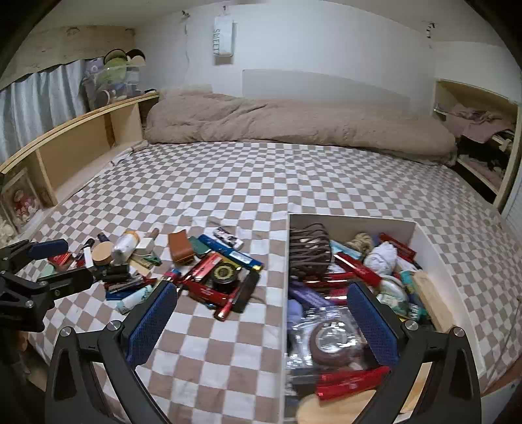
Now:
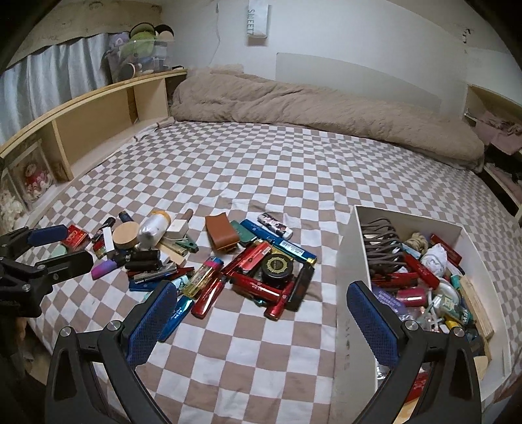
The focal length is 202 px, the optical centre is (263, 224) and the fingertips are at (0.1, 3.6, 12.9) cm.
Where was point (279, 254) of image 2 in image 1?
[227, 263]
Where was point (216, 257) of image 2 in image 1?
[174, 269]
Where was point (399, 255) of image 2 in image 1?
[326, 256]
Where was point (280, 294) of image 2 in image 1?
[226, 298]
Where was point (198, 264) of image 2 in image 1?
[160, 275]
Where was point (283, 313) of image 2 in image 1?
[229, 314]
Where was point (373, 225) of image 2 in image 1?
[307, 230]
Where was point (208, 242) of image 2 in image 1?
[170, 256]
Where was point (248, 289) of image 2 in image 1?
[200, 294]
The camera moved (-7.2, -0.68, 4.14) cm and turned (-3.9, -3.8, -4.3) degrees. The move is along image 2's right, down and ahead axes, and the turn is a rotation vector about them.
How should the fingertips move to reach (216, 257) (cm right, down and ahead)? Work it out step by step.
Same point in image 1: (174, 269)
Lens distortion: too large to triangulate
Depth: about 32.1 cm
Right of the camera: about -7.6 cm
Down from the camera: about 5.4 cm
From the fingertips = (right, down, depth) - fingertips = (-7.6, 5.4, 32.1) - (0.1, 3.6, 12.9) = (-7.7, 1.8, 19.2) cm
Between the fingers? no
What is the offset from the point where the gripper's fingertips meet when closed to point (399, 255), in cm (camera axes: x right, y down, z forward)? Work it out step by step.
Same point in image 1: (326, 256)
Lens distortion: too large to triangulate
Depth: about 19.8 cm
Right of the camera: about 16.2 cm
Down from the camera: about 3.6 cm
From the fingertips = (right, down, depth) - fingertips = (16.2, 3.6, 19.8) - (0.1, 3.6, 12.9) = (16.1, 0.0, 6.9) cm
Between the fingers? no
